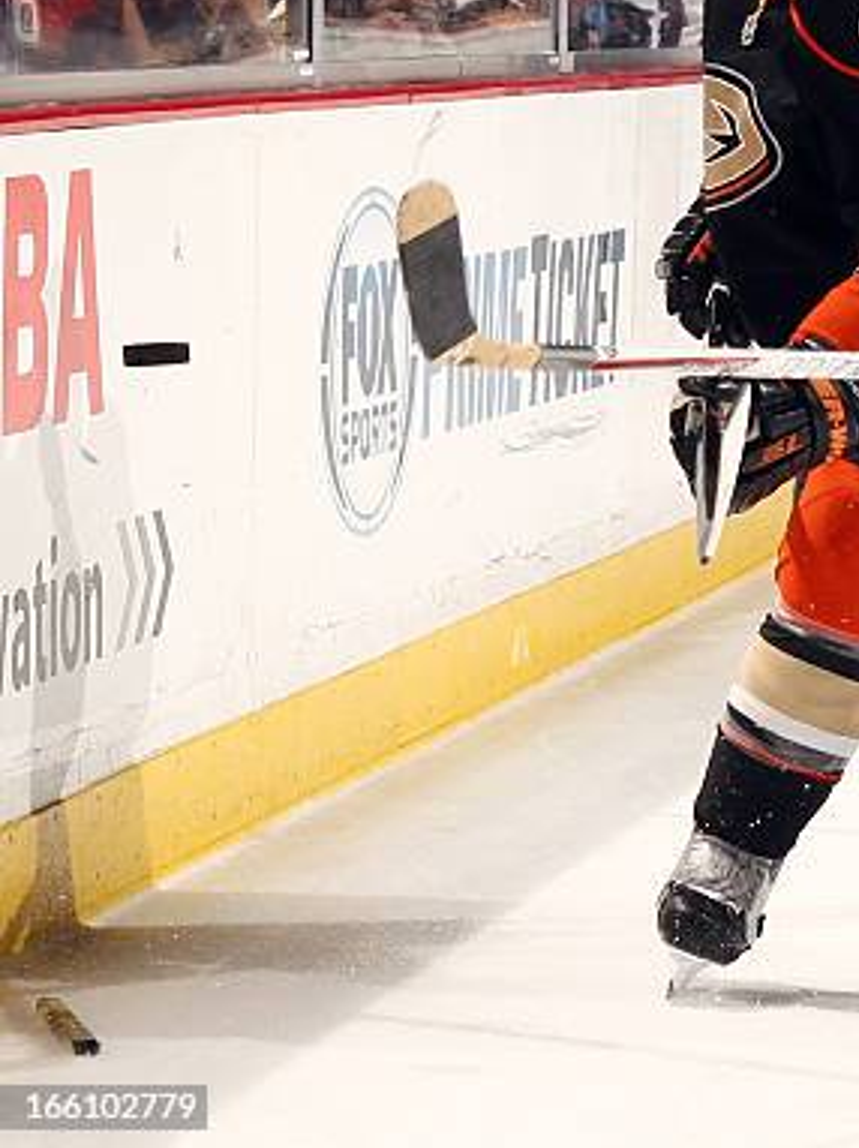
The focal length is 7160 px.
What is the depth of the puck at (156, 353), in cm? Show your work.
Opposite edges: (121, 355), (191, 354)
Real span ≈ 6.8 cm
Span in the image = √((191 - 121)² + (355 - 354)²) = 70 px
Depth = focal length × real span / span in the image = 7160 × 6.8 / 70 = 695.5 cm
